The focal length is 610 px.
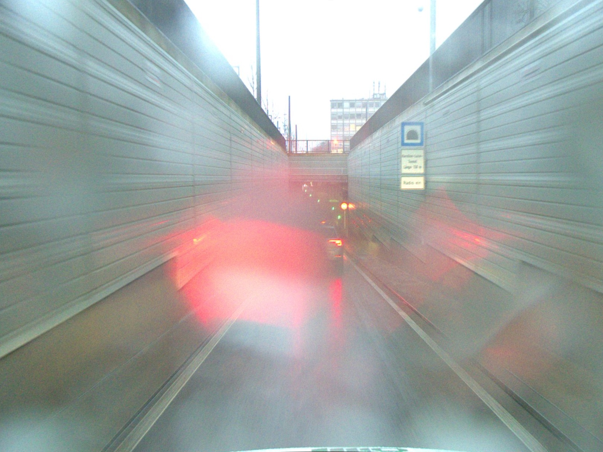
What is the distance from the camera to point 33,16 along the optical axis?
14.3 feet

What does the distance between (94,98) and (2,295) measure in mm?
2211

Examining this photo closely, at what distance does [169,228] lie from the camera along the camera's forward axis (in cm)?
834

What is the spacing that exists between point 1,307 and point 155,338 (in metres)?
3.84

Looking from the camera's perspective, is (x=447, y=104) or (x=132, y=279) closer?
(x=132, y=279)

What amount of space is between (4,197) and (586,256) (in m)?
5.45

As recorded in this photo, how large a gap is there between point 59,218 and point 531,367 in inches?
194

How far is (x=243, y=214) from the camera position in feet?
56.6

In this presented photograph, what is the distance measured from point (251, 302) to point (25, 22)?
26.4 ft

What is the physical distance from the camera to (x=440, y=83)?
14.6 metres

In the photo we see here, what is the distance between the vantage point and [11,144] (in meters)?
4.03

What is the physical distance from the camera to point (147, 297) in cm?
730

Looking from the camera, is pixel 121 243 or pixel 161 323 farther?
pixel 161 323

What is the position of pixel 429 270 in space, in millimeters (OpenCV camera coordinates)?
(3150, 1044, 14894)

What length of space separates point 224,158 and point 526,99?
24.1 feet

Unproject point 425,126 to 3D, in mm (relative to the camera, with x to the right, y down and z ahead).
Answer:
(3048, -2330, 14846)

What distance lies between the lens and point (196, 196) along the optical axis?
1031cm

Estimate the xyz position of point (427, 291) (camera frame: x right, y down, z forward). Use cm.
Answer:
(272, 135, 1300)

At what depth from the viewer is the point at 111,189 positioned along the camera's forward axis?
5.96 metres

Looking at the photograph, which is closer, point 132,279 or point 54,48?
point 54,48

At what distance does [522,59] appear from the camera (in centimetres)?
822

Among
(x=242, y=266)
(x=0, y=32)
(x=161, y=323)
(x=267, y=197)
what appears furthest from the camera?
(x=267, y=197)

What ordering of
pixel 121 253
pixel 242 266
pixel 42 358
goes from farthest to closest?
1. pixel 242 266
2. pixel 121 253
3. pixel 42 358
